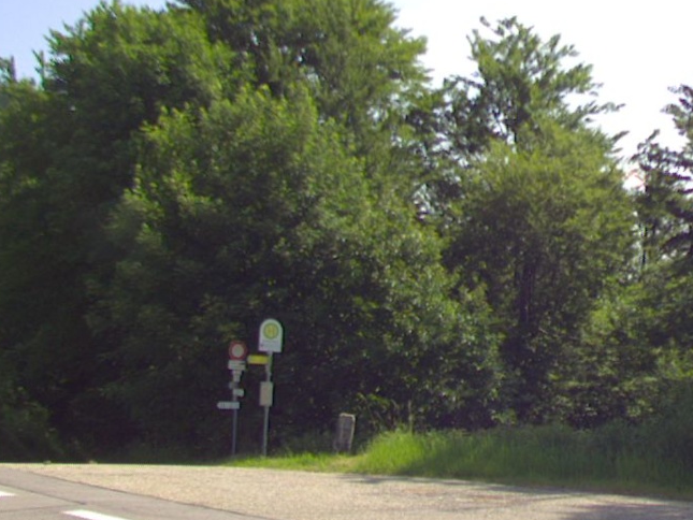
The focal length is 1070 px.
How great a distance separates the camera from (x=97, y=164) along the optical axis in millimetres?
36204

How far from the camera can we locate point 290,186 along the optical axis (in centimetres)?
2553

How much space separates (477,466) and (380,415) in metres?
7.20

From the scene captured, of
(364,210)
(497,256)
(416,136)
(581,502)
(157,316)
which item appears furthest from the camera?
(416,136)

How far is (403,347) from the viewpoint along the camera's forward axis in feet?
78.5

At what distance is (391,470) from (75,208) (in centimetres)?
2125

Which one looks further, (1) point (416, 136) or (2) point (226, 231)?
(1) point (416, 136)

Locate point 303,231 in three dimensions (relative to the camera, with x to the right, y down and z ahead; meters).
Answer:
(-0.94, -0.63, 25.41)

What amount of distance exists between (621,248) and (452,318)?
32.0 ft

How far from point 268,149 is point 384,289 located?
492 centimetres

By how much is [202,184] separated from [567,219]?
1129 centimetres

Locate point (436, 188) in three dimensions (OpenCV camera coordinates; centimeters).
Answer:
(345, -260, 4058)

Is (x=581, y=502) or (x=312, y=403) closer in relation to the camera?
(x=581, y=502)

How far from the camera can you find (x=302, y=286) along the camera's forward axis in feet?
81.6

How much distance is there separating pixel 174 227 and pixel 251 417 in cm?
484

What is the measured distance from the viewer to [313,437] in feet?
77.1

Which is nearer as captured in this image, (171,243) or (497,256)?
(171,243)

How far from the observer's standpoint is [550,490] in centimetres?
1599

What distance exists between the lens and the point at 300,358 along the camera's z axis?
25839 mm

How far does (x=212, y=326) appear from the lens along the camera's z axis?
25.4m

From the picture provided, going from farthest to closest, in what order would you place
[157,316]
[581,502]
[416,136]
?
1. [416,136]
2. [157,316]
3. [581,502]

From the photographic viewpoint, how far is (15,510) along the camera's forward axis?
1157cm

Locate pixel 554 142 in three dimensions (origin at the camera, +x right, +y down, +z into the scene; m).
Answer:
(7.32, -4.05, 37.30)
